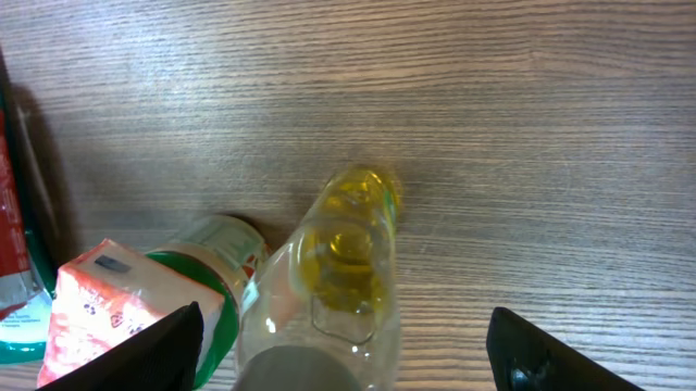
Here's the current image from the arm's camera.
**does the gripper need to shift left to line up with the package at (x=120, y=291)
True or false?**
true

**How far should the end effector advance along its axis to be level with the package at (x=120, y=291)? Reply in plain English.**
The approach depth from the fingertips to the package at (x=120, y=291) is about 2.1 centimeters.

